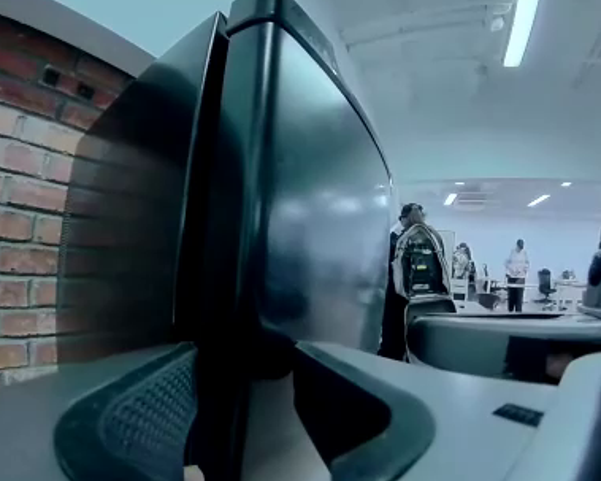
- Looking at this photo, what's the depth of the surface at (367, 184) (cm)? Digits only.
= 16.8
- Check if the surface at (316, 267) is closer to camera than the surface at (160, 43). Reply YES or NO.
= YES
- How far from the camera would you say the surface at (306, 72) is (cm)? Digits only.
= 11.0
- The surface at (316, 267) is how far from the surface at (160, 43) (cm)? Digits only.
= 51.7
